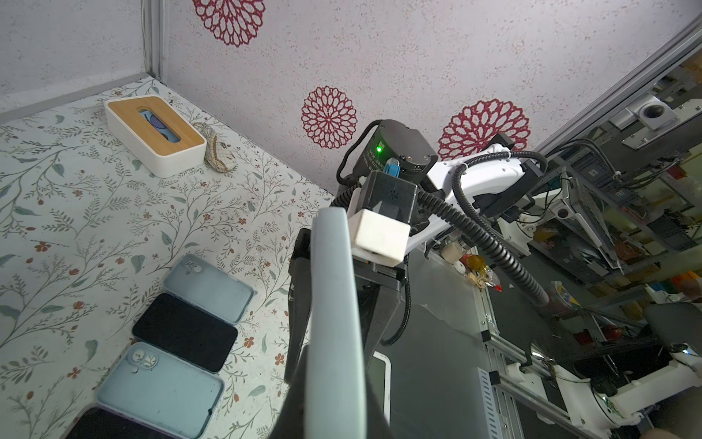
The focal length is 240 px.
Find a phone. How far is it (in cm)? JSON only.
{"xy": [174, 326], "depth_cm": 39.8}
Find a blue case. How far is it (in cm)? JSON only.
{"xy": [196, 281], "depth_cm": 46.0}
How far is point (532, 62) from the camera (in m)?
0.54
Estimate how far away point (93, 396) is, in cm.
32.1
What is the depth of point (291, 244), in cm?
60.9
